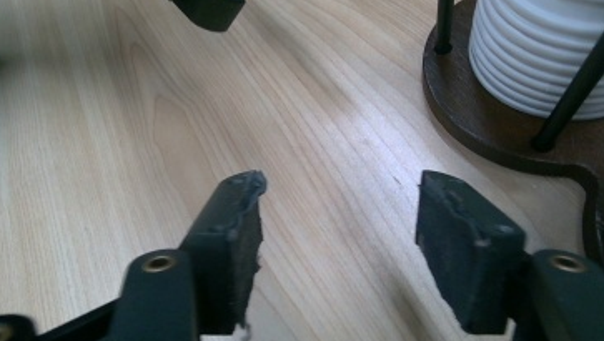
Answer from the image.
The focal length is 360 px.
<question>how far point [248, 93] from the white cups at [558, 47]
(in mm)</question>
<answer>145 millimeters</answer>
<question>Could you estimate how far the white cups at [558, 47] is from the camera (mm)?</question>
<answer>117 millimeters</answer>
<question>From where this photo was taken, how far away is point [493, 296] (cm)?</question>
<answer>7.1 centimeters</answer>
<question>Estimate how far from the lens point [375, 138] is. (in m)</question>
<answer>0.173 meters</answer>
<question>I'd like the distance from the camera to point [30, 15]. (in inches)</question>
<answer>11.8 inches</answer>
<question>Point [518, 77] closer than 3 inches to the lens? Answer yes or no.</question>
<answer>No</answer>
